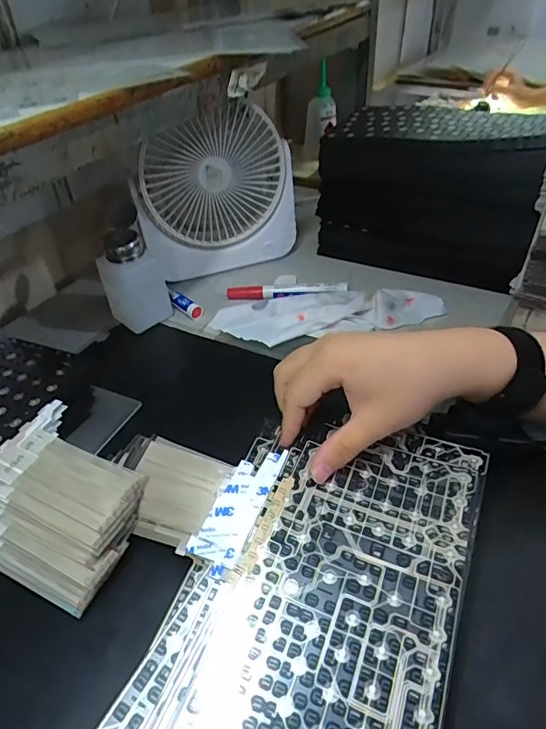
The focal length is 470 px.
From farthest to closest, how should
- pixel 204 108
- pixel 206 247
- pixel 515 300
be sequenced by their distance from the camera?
pixel 206 247 > pixel 515 300 > pixel 204 108

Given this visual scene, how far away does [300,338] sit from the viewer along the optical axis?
19.71 inches

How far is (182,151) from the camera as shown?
50.2cm

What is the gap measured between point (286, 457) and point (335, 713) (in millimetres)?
151

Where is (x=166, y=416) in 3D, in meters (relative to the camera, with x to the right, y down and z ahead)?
(-0.132, 0.065, 0.579)

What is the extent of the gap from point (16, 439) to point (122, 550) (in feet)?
0.412

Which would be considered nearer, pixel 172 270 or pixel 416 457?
pixel 416 457

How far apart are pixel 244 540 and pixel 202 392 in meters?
0.276

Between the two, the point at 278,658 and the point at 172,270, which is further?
the point at 172,270

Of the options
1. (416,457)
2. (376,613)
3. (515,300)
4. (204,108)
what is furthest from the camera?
(515,300)

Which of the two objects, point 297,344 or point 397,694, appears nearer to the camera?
point 397,694

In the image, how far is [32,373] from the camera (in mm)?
422

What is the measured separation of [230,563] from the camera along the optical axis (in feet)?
0.932

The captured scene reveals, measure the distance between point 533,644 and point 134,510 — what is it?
0.262 m

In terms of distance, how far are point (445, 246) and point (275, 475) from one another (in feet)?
1.191

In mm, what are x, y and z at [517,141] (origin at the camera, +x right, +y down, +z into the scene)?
(236, -215, 452)

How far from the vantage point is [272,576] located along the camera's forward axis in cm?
27.9

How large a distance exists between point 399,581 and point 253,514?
0.097 m

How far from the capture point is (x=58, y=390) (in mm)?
405

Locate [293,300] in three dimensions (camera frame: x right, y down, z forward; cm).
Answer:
(2.4, -7.5, 54.3)

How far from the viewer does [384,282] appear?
57.0 centimetres

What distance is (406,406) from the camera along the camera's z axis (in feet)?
1.021

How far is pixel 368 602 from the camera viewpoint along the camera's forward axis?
267 mm
